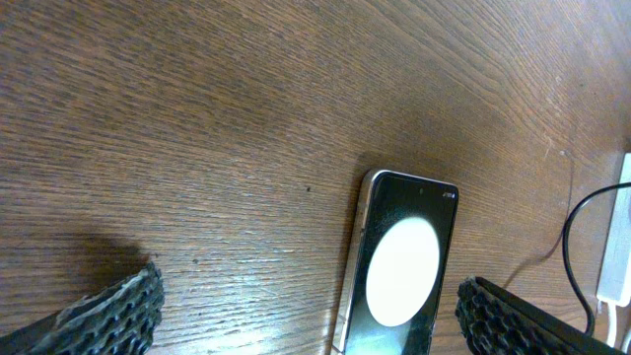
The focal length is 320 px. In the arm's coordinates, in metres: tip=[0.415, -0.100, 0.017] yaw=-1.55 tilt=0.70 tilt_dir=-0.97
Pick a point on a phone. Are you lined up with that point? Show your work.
Phone: at (406, 203)
Where the gripper would land if lowered vertically: (264, 260)
Offset right in the image ≈ 0.071 m
Offset up in the image ≈ 0.017 m
Image right, in the arm's axes = (cos(yaw), sin(yaw)) = (cos(-1.55), sin(-1.55)) = (0.021, -1.000)
Image up, in the arm's axes = (-sin(yaw), cos(yaw)) = (1.000, 0.021)
Move = offset right * image right + offset up * image up = 0.071 * (0.021, -1.000) + 0.017 * (1.000, 0.021) = (0.018, -0.071) m
New position = tip + move = (0.415, -0.100) + (0.018, -0.071) = (0.433, -0.171) m
Length of the move = sqrt(0.018^2 + (-0.071)^2) = 0.073 m
Lined up (within 0.02 m)? 0.073 >= 0.02, so no
